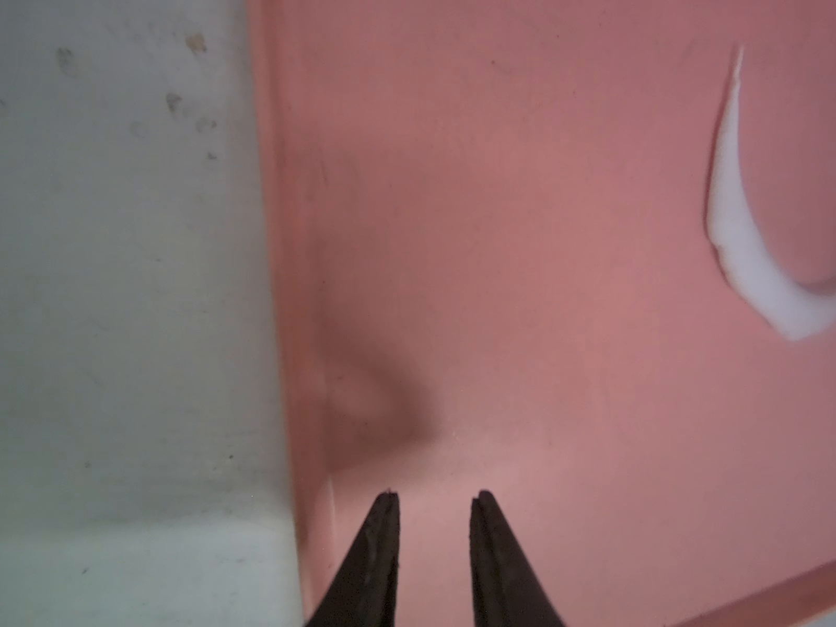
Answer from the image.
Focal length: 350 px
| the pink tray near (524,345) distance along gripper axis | 3.9 cm |
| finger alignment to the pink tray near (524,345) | 2.9 cm right, 2.4 cm up |
